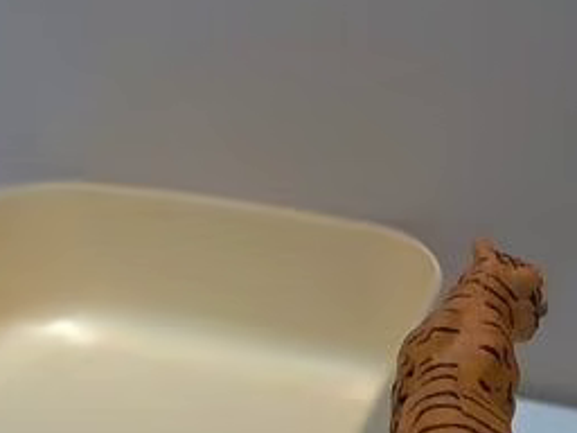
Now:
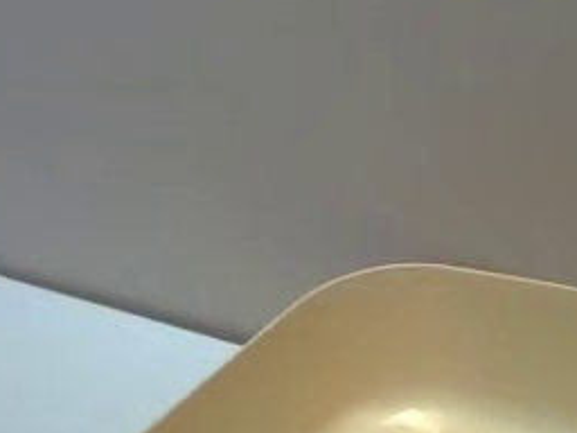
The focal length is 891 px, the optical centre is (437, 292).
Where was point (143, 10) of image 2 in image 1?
out of view
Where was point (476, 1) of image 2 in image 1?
out of view
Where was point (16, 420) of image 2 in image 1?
out of view
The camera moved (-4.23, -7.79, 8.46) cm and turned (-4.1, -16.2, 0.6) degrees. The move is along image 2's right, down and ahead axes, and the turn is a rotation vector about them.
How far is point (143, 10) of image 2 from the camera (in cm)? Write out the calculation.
Match in image 1: out of view, so can't triangulate
Depth by eye ≈ 39.9 cm
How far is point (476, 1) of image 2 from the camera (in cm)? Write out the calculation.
Match in image 1: out of view, so can't triangulate
Depth by eye ≈ 31.4 cm
